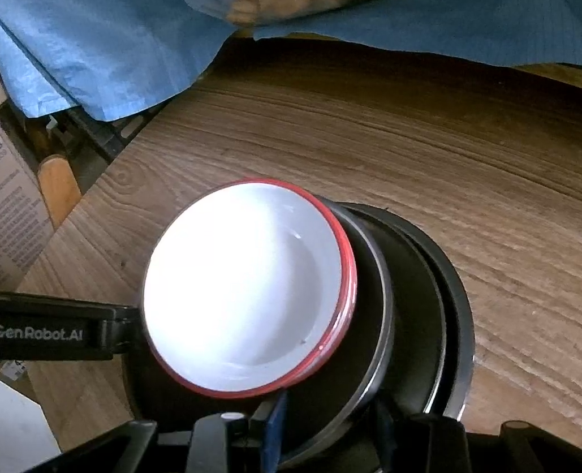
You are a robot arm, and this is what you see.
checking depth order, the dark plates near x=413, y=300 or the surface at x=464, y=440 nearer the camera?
surface at x=464, y=440
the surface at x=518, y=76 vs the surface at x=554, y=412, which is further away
surface at x=518, y=76
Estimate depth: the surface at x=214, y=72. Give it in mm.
454
